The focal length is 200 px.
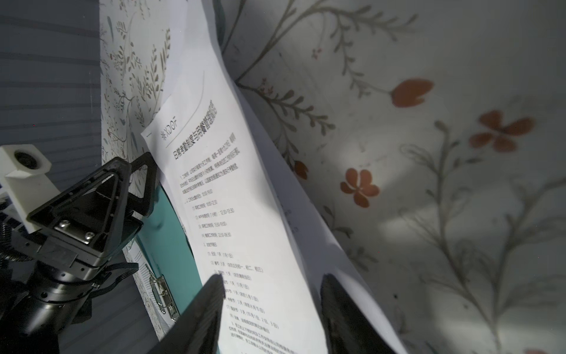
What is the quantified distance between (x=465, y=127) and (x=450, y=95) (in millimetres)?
11

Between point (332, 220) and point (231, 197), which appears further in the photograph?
point (231, 197)

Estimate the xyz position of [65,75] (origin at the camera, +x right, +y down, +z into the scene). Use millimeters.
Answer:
(-368, -161, 352)

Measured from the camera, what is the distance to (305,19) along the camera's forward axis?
87 mm

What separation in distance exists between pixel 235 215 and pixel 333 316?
84 millimetres

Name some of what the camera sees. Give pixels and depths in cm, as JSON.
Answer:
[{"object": "files", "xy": [233, 214], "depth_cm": 14.3}]

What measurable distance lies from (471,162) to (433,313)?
0.201 ft

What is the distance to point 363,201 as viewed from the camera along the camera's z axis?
0.091 m

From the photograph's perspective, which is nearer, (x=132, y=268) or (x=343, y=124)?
(x=343, y=124)

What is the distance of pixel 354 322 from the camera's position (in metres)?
0.065

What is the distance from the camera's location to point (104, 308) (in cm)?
67.7

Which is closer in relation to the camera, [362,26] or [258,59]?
[362,26]

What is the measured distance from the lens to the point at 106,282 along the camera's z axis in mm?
252

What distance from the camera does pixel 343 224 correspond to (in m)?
0.101

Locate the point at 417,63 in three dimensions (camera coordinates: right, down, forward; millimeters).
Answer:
(49, -35, 67)

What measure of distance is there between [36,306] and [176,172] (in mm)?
185

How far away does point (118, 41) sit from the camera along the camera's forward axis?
240 mm

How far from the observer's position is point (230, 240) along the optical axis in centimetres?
15.9
